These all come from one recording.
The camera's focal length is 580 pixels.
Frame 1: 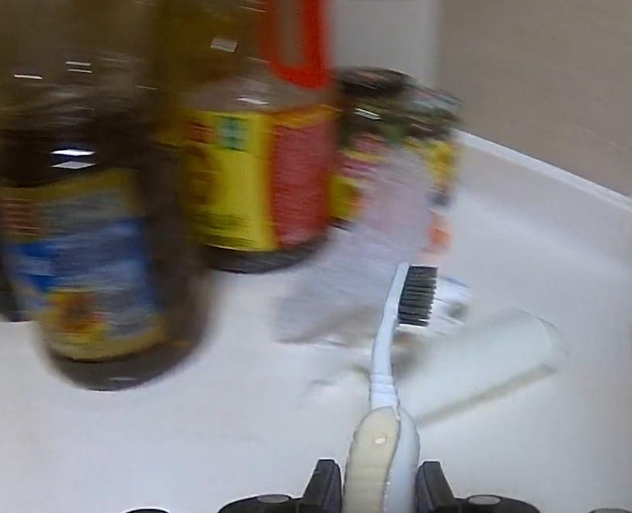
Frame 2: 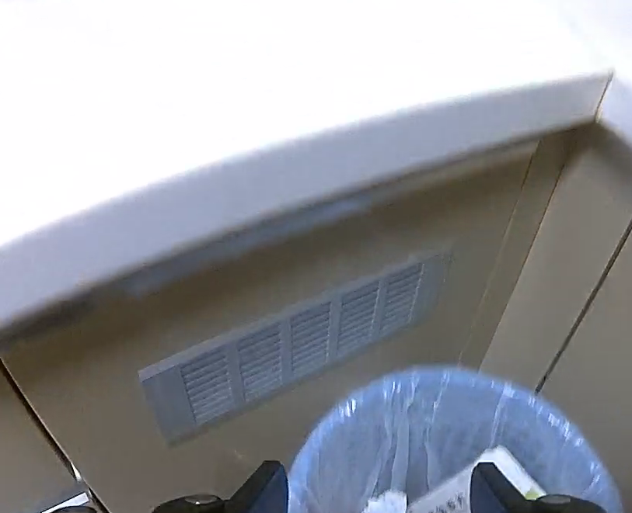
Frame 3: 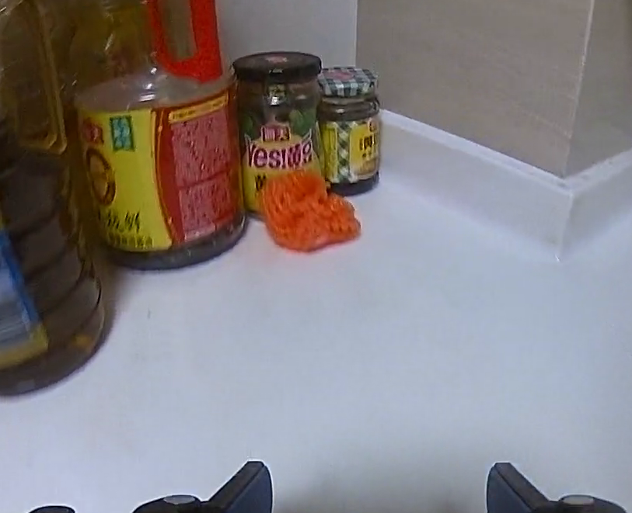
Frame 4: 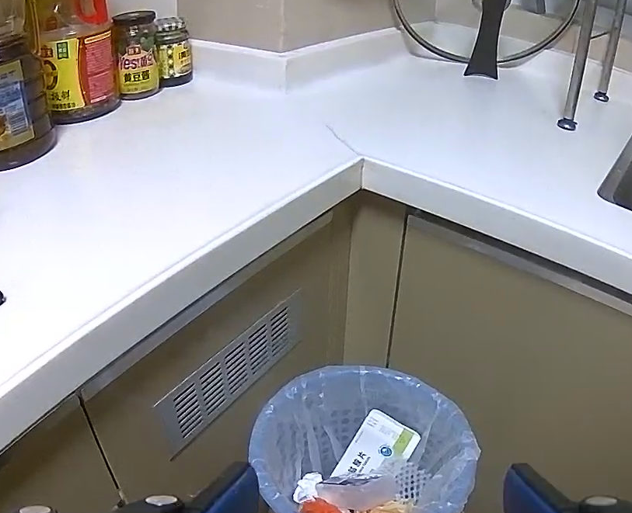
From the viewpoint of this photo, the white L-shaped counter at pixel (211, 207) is 533 millimeters away.
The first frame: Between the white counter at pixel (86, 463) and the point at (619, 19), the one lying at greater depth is the point at (619, 19).
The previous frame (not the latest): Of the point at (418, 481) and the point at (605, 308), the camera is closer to the point at (418, 481).
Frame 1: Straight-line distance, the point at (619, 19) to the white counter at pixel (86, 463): 456 millimeters.
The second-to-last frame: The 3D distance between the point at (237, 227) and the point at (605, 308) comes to 266 millimeters.
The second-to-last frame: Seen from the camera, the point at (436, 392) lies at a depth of 298 millimeters.
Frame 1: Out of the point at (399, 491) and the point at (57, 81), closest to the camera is the point at (399, 491).
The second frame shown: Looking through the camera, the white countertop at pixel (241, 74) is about 279 millimeters away.
